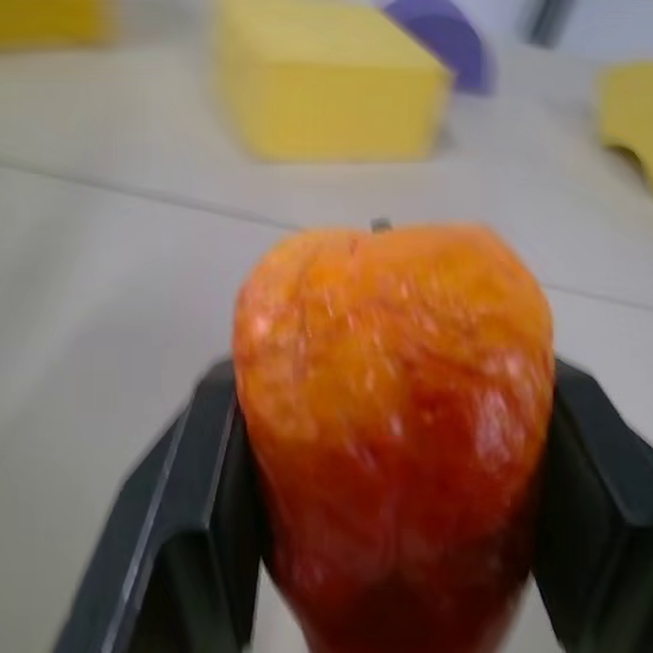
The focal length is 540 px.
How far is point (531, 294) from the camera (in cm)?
6.9
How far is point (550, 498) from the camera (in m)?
0.07
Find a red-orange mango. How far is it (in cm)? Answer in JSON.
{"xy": [393, 426], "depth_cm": 5.9}
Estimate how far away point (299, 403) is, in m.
0.06
